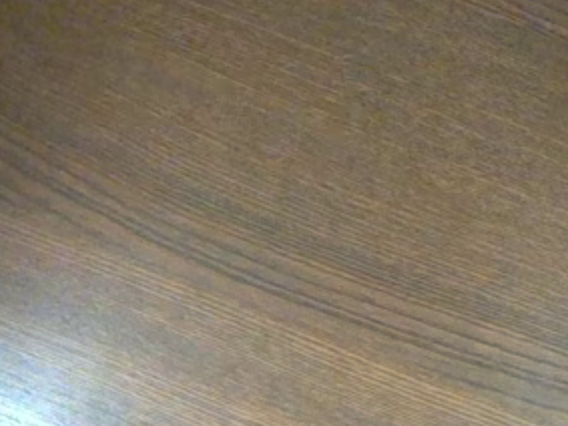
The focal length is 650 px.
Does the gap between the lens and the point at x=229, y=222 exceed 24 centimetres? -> Yep
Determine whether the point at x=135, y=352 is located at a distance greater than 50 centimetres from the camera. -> Nope
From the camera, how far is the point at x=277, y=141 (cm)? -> 32.0 centimetres from the camera.
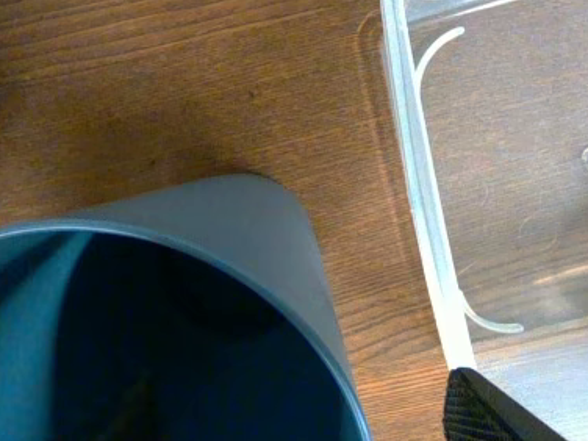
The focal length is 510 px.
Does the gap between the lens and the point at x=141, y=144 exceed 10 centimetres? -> Yep
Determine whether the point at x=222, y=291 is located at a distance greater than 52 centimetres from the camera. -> Nope
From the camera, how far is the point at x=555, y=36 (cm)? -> 22.0 centimetres from the camera.
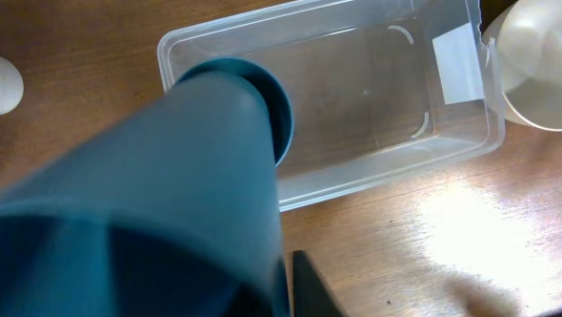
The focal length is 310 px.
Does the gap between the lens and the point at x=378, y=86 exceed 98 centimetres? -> Nope
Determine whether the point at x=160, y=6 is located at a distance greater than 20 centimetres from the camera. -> Yep
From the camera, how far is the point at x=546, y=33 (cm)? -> 39.9 centimetres from the camera.
